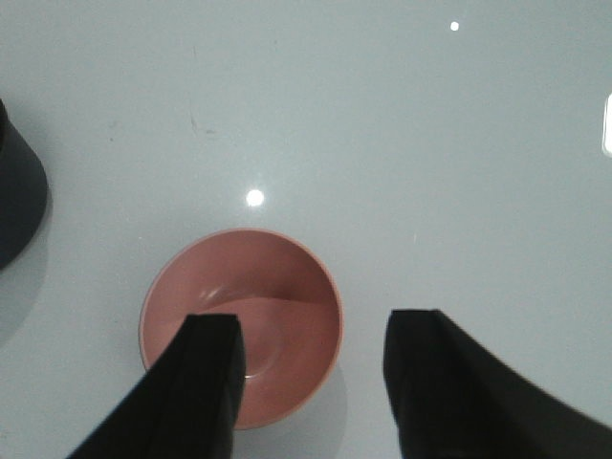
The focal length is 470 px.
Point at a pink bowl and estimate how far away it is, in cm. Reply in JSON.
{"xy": [255, 274], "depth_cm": 35.7}
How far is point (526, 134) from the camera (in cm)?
47.0
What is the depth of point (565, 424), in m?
0.069
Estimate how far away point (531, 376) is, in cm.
36.1
